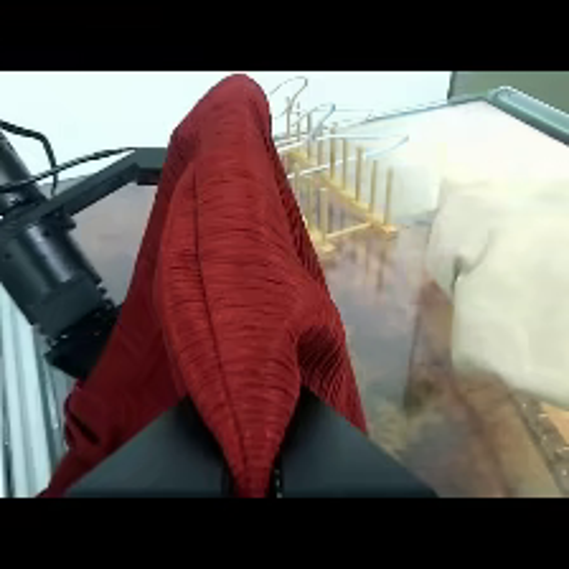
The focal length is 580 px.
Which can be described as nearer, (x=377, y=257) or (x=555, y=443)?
(x=555, y=443)

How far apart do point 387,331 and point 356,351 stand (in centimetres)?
5.5

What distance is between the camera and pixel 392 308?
0.750m

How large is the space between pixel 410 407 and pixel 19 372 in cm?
45.3

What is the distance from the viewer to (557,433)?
577 millimetres

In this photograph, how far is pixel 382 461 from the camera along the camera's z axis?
0.142 m

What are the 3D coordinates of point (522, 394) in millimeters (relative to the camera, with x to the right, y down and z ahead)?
(286, 83, 607)

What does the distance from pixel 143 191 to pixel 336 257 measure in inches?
15.98

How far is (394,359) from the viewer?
67.5 centimetres

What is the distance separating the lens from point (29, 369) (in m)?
0.699

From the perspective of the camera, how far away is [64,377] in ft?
2.240

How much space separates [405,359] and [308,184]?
46.9 cm

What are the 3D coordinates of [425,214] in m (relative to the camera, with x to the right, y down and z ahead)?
(0.281, -0.159, 0.917)

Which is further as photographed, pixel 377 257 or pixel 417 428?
pixel 377 257

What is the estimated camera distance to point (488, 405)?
2.002 feet

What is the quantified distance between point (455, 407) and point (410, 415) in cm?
5.0

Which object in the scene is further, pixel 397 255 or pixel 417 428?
pixel 397 255

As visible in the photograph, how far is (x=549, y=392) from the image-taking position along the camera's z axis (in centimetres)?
57.4

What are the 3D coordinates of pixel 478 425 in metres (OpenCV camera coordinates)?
(0.235, 0.111, 0.591)

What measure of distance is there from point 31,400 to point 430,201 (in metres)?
0.662

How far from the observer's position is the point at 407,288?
78.1 centimetres
